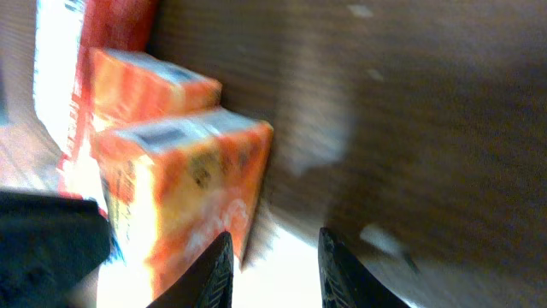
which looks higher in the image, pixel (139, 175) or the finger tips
pixel (139, 175)

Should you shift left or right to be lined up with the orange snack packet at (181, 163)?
left

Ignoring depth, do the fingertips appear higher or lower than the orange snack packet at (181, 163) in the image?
lower

